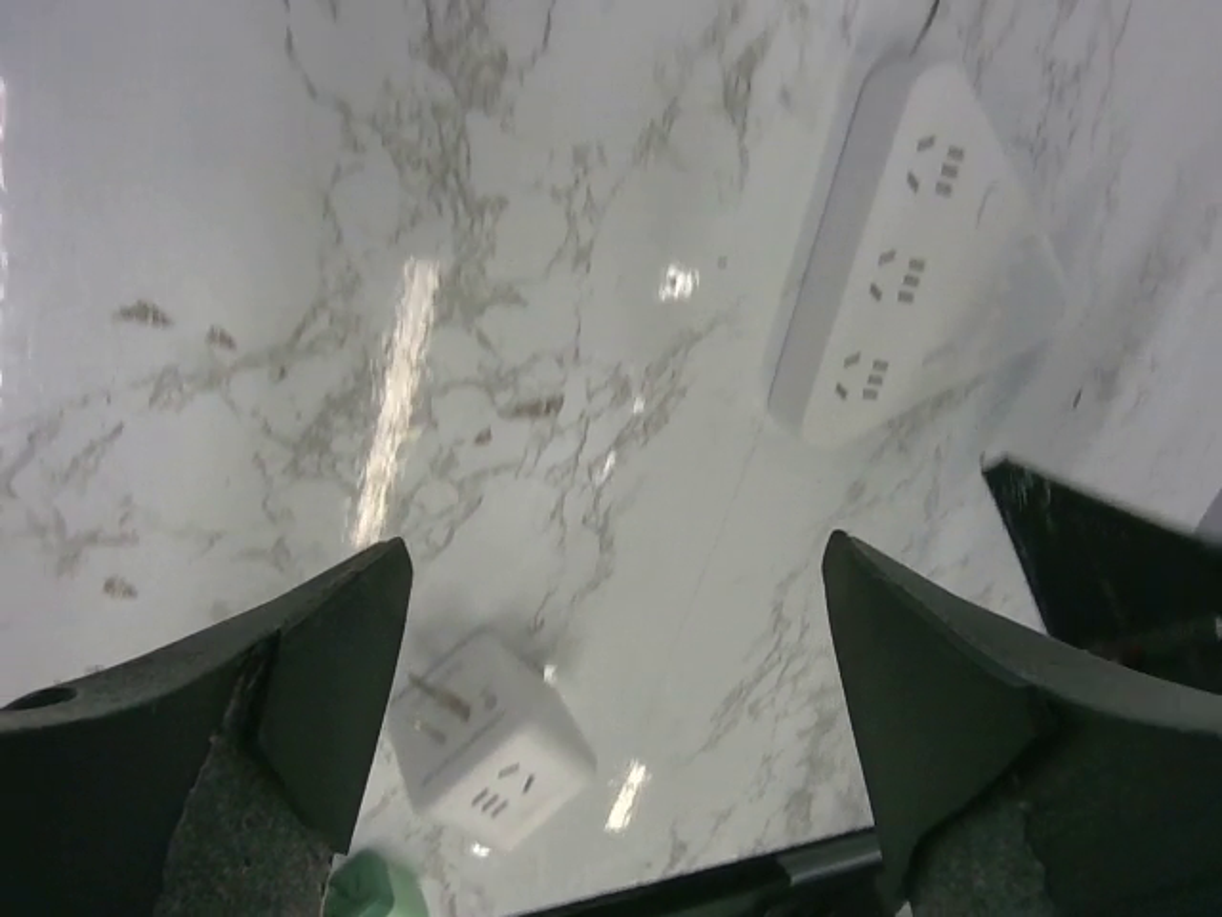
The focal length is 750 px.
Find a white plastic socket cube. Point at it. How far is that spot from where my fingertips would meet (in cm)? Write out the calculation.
Where the fingertips would meet: pixel (613, 554), depth ≈ 14.9 cm
White plastic socket cube: pixel (493, 753), depth ≈ 27.1 cm
Ahead = object depth - fingertip depth = 27.1 - 14.9 = 12.2 cm
Right of the fingertips ≈ -4.5 cm
Down from the fingertips ≈ 8.7 cm
Total distance = sqrt(ahead^2 + right^2 + down^2) = sqrt(12.2^2 + (-4.5)^2 + 8.7^2) = 15.6 cm
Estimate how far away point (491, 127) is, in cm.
23.0
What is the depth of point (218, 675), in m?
0.08
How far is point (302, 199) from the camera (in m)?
0.21
